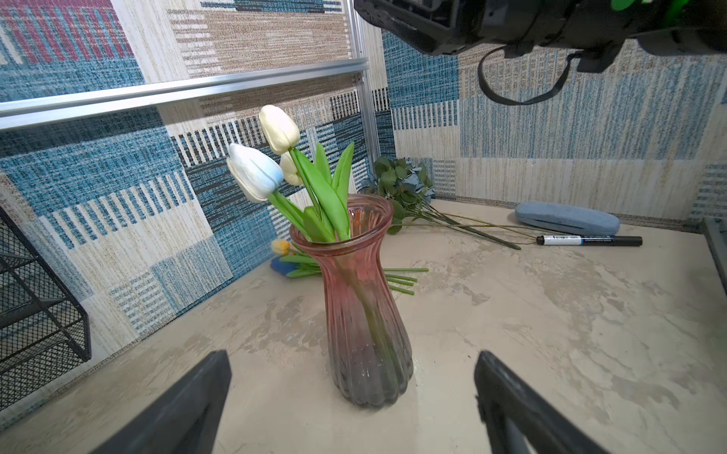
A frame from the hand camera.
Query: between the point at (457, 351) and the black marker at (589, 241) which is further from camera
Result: the black marker at (589, 241)
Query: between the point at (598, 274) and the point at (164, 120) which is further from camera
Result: the point at (164, 120)
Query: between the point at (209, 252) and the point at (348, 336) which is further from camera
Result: the point at (209, 252)
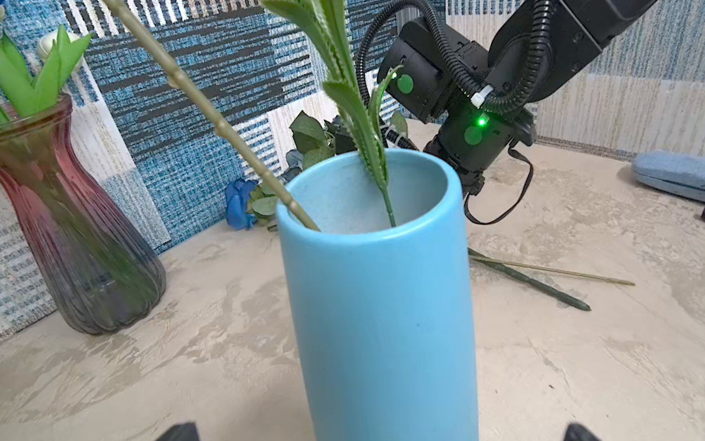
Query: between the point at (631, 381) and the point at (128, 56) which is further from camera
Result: the point at (128, 56)
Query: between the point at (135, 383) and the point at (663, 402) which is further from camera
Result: the point at (135, 383)
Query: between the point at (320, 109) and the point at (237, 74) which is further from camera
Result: the point at (320, 109)
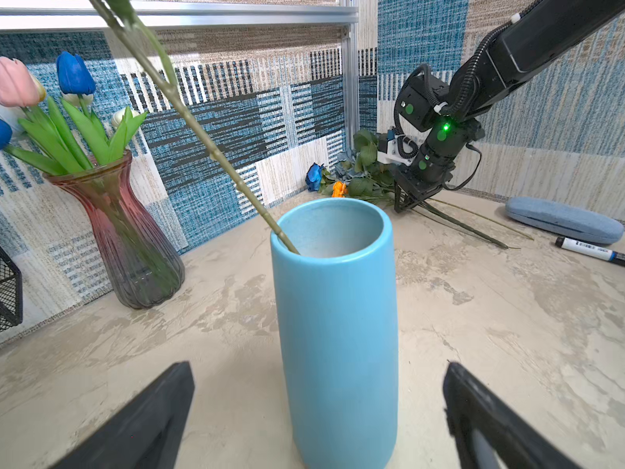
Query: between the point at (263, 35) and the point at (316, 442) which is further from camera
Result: the point at (263, 35)
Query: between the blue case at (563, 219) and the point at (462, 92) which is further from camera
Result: the blue case at (563, 219)
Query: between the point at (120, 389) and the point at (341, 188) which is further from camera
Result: the point at (341, 188)
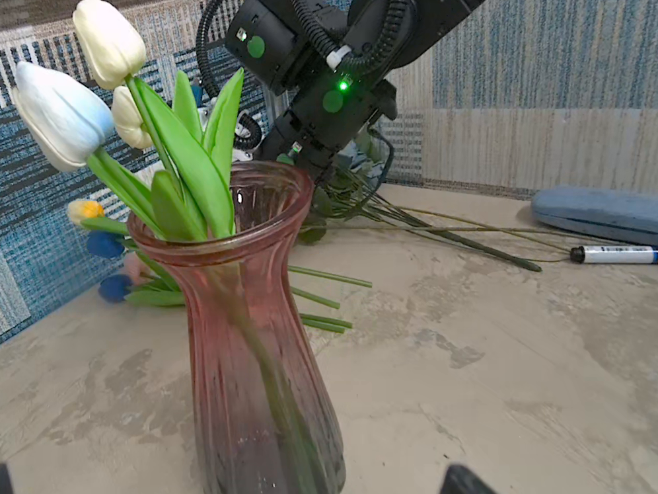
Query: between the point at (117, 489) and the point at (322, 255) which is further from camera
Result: the point at (322, 255)
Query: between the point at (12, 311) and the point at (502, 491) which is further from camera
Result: the point at (12, 311)
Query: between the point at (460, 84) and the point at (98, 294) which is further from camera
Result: the point at (460, 84)
